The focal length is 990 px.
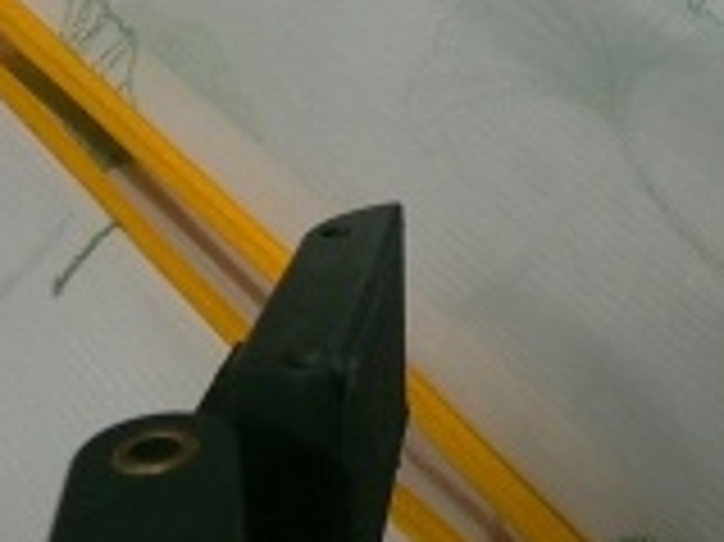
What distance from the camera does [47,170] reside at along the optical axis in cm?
17.1

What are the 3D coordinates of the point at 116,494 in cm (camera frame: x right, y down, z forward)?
(-1.5, 1.4, 6.7)

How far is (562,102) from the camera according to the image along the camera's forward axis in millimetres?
147

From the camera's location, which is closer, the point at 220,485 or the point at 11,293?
the point at 220,485

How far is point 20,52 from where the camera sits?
18.2cm

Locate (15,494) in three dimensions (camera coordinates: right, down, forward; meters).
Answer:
(-0.048, 0.031, 0.150)

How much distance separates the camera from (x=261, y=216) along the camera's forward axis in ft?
0.507

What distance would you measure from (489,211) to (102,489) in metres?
0.086

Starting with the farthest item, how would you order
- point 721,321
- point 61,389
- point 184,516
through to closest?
point 61,389 > point 721,321 > point 184,516

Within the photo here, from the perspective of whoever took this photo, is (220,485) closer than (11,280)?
Yes

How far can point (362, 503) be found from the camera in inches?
3.04

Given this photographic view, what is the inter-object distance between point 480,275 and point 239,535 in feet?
0.271

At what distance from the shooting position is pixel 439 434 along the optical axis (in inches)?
5.20

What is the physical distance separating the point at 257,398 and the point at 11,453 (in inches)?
3.58

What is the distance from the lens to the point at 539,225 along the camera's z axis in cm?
14.0

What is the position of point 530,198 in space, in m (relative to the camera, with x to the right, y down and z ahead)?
(0.025, -0.011, 0.142)

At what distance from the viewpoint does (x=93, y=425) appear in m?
0.150

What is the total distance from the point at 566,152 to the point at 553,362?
0.032 meters

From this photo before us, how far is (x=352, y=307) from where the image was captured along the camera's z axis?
0.081 meters

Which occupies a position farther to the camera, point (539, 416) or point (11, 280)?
point (11, 280)

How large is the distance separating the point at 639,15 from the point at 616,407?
0.063 m

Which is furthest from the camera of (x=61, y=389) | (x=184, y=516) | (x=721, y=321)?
(x=61, y=389)
